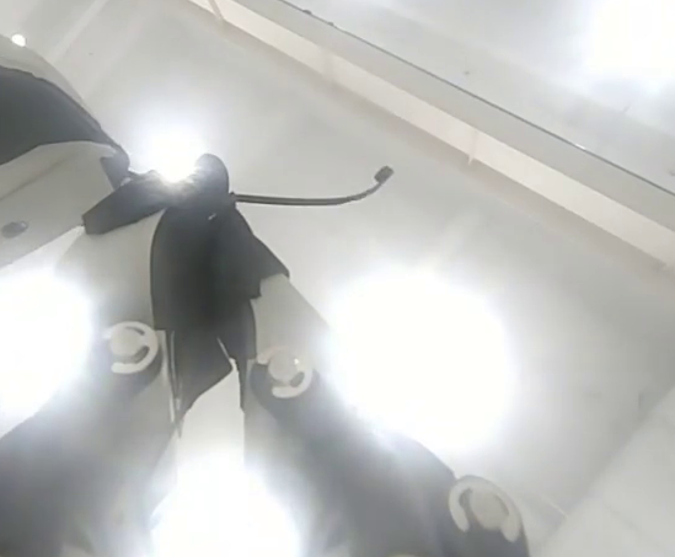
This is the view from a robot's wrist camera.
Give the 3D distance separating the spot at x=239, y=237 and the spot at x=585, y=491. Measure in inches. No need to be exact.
123 in
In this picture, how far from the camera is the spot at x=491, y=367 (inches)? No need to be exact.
123 in
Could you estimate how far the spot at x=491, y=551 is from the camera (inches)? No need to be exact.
3 in
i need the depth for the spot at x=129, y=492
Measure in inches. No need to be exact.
3 in
